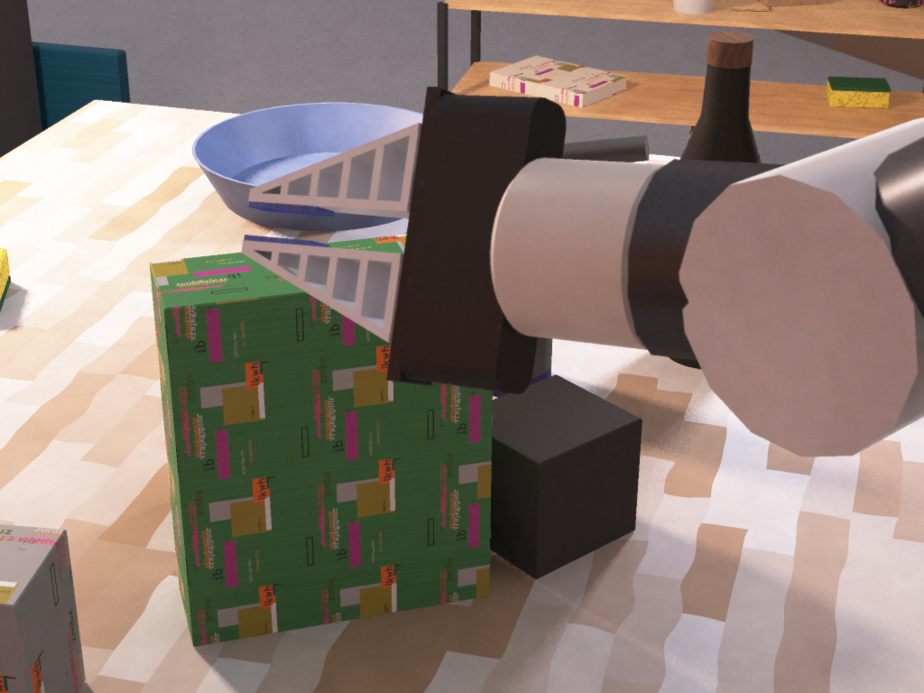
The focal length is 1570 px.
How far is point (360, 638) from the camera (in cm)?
82.9
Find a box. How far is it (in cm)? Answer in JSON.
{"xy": [560, 475], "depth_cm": 85.9}
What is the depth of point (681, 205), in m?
0.476
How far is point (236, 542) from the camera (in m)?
0.801
